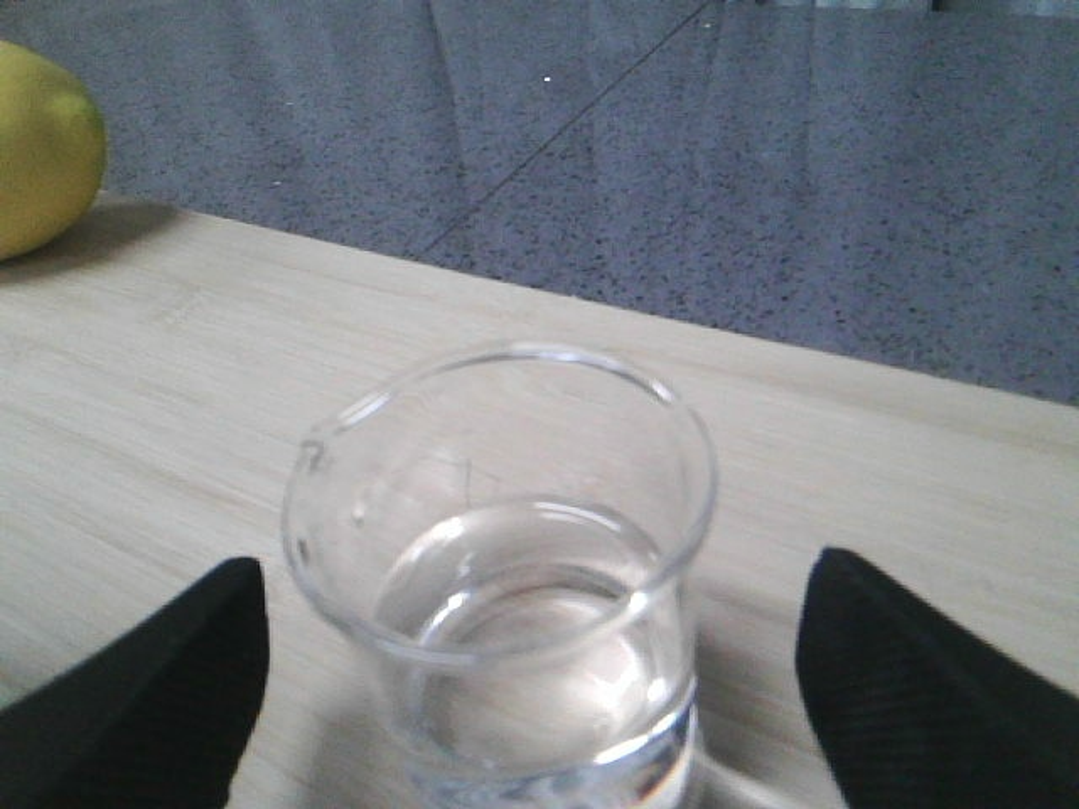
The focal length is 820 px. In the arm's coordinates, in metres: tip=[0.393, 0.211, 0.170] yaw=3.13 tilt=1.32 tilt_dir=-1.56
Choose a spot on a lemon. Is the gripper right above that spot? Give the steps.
Lemon: pixel (51, 118)
Where the gripper would land: (569, 717)
Offset right in the picture ≈ -0.141 m
Offset up in the picture ≈ 0.175 m
Picture right, in the arm's axes = (cos(yaw), sin(yaw)) = (cos(3.13), sin(3.13)) = (-1.000, 0.012)
Picture up, in the arm's axes = (-sin(yaw), cos(yaw)) = (-0.012, -1.000)
Move = offset right × picture right + offset up × picture up = -0.141 × (-1.000, 0.012) + 0.175 × (-0.012, -1.000) = (0.139, -0.177) m
Target = tip + move = (0.393, 0.211) + (0.139, -0.177) = (0.532, 0.034) m
Length of the move = √(0.139² + (-0.177)²) = 0.225 m
Lined up (within 0.02 m)? 0.225 ≥ 0.02, so no
